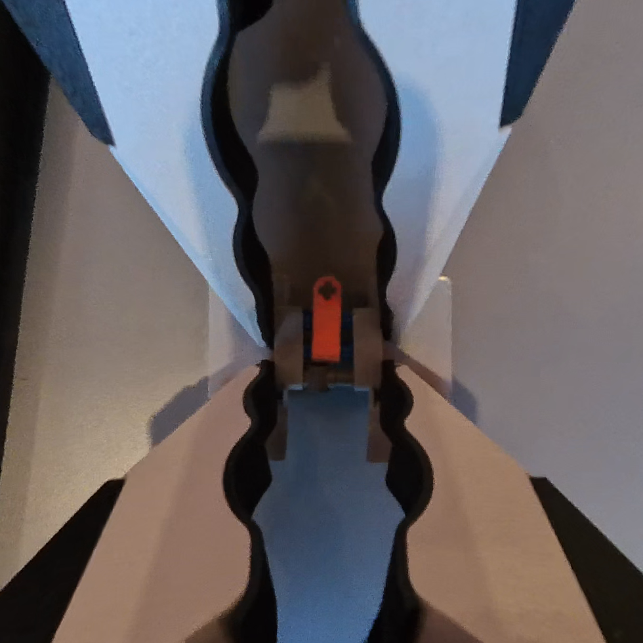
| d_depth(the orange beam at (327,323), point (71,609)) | 0.08 metres |
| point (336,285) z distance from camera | 0.15 metres |
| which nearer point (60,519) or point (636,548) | Point (60,519) |
